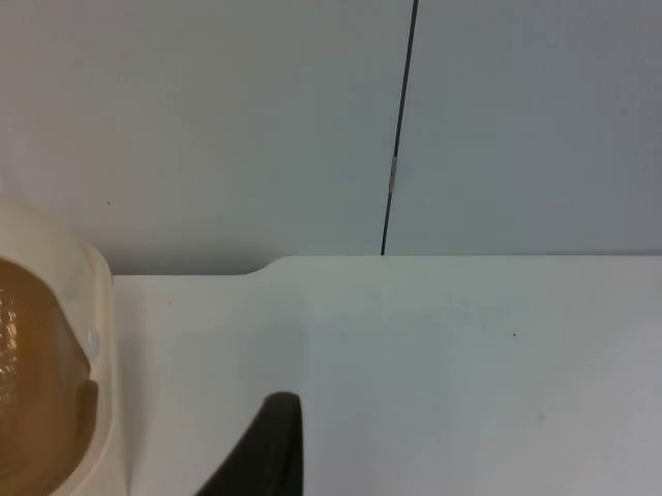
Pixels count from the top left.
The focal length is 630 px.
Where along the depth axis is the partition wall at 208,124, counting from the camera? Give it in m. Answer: 0.575 m
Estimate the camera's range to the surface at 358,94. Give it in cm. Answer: 55.3 cm
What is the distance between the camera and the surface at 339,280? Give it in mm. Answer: 687 mm
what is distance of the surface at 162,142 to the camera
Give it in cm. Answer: 58.9 cm
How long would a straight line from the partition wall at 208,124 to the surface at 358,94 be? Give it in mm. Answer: 139 mm
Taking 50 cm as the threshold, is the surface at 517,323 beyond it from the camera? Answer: Yes
